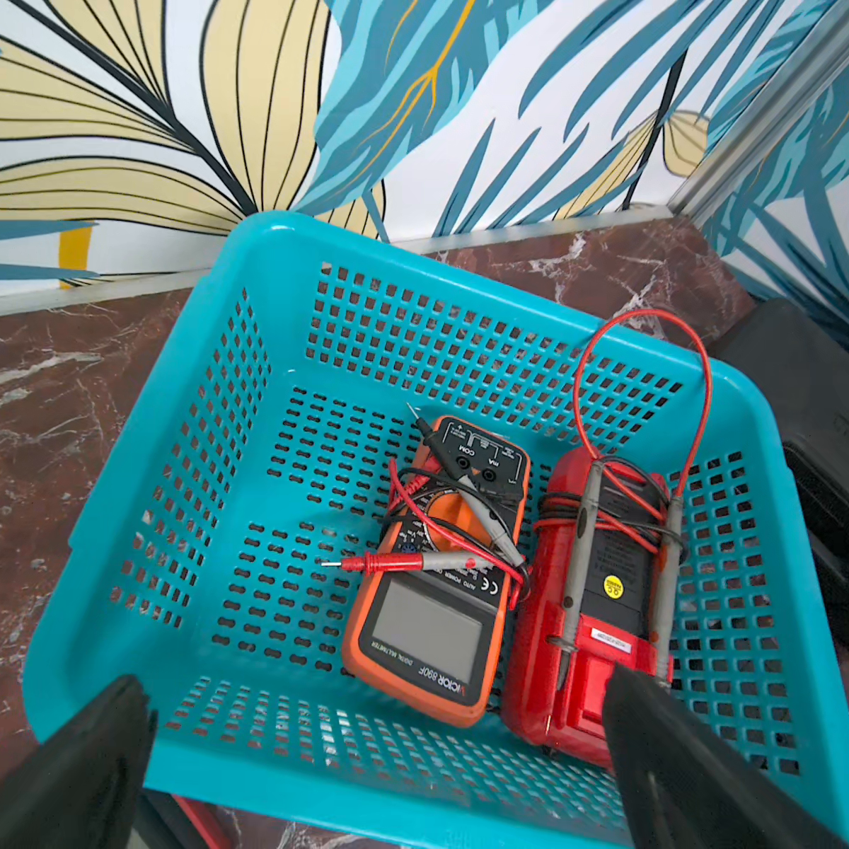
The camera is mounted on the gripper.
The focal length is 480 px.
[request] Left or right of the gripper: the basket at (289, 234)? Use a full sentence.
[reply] To grasp the basket at (289, 234), the jaws have to slide left.
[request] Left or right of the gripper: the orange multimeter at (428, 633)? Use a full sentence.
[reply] To grasp the orange multimeter at (428, 633), the jaws have to slide right.
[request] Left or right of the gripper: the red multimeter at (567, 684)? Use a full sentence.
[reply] To grasp the red multimeter at (567, 684), the jaws have to slide right.
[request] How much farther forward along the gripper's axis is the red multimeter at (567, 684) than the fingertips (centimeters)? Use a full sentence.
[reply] Looking down the gripper's axis, the fingertips are behind the red multimeter at (567, 684) by 10.6 centimeters.
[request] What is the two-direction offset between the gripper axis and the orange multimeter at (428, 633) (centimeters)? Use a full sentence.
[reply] To line the gripper up with the orange multimeter at (428, 633) in its own frame, it should move 2.7 centimeters right and 12.3 centimeters down.
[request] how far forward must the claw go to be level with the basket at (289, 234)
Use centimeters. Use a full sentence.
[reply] To be level with the basket at (289, 234), the gripper must still advance 23.3 centimeters.
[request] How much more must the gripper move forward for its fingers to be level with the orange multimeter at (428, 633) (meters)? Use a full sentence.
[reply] The orange multimeter at (428, 633) lies ahead of the gripper tips, along the gripper axis, by 0.118 meters.
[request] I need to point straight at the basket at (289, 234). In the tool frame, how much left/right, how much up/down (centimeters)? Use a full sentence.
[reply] To line the gripper up with the basket at (289, 234) in its own frame, it should move 5.2 centimeters left and 5.4 centimeters up.
